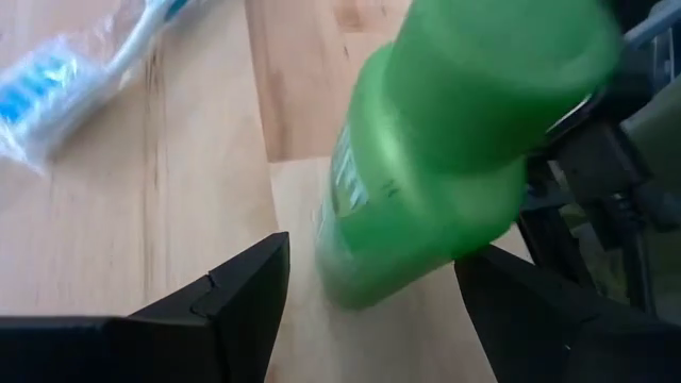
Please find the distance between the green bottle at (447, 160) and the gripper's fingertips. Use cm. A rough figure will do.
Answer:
Distance is 6cm.
